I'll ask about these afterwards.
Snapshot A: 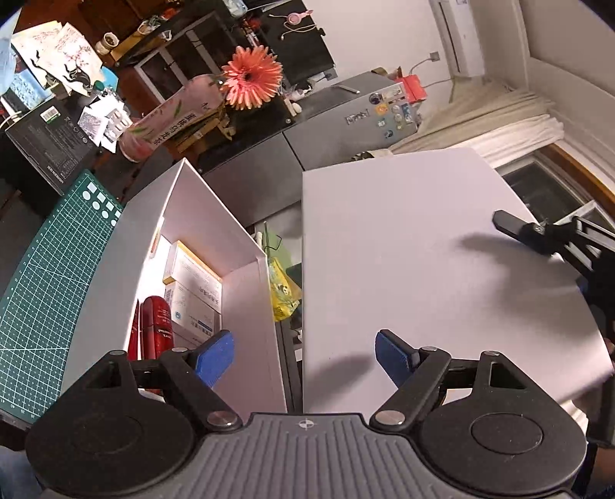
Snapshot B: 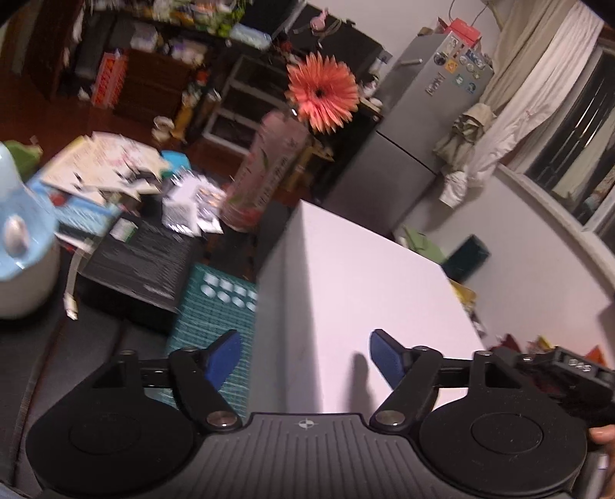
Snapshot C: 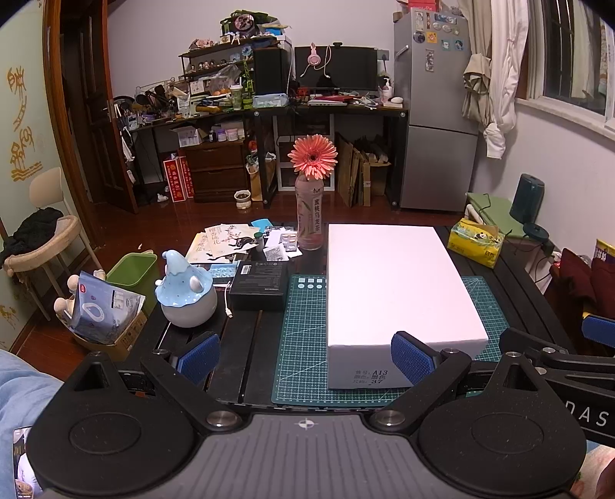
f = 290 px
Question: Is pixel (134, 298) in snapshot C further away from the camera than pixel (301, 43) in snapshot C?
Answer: No.

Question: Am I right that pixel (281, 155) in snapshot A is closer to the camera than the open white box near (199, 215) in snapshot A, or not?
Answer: No.

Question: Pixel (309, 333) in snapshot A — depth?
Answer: About 7.4 in.

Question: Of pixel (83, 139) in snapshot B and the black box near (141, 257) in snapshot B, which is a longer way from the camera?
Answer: Pixel (83, 139) in snapshot B.

